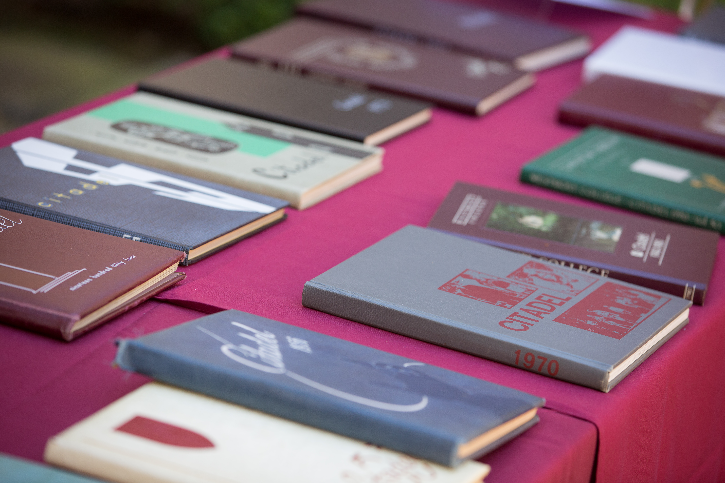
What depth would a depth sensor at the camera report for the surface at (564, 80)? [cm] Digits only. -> 145
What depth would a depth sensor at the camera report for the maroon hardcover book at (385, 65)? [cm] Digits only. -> 136
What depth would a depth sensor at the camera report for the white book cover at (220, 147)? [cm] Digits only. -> 108
